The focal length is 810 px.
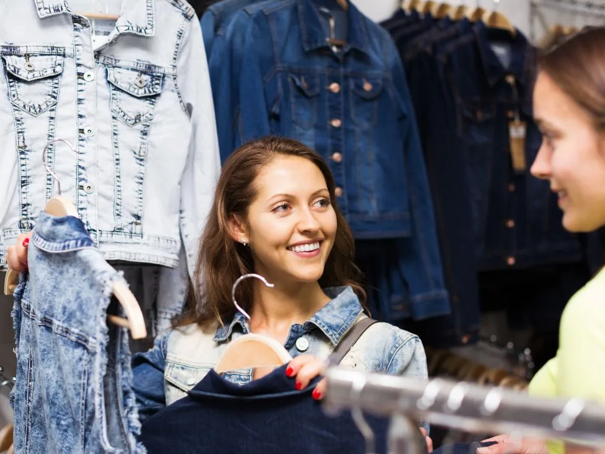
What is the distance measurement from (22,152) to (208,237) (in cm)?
49

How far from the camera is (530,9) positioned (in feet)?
11.4

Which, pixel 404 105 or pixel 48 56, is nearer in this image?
pixel 48 56

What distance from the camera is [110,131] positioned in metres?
1.99

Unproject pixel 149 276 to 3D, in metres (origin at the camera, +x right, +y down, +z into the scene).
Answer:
(-0.42, 0.14, 2.21)

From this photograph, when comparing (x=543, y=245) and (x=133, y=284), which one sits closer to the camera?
(x=133, y=284)

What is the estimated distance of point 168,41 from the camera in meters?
2.11

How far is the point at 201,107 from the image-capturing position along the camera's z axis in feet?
7.11

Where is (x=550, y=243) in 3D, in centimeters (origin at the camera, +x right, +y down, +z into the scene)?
(91, 6, 300)

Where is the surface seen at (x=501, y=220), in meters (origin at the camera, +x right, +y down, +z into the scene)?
(0.71, -0.02, 2.91)

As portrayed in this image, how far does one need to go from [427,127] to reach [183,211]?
0.96 m

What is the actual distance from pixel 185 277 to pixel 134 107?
1.57 ft

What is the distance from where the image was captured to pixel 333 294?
70.5 inches

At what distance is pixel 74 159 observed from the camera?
75.9 inches

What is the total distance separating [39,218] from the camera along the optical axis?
137cm

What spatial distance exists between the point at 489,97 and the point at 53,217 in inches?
76.4

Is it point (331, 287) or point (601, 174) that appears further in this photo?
point (331, 287)

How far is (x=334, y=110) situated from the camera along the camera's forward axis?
2393 mm

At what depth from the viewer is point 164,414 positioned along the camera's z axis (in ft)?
4.32

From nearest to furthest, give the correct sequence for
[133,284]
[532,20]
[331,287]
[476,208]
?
[331,287]
[133,284]
[476,208]
[532,20]

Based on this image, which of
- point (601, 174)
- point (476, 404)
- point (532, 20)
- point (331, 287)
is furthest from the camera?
point (532, 20)

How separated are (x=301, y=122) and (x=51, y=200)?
3.38 feet

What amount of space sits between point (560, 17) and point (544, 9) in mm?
90
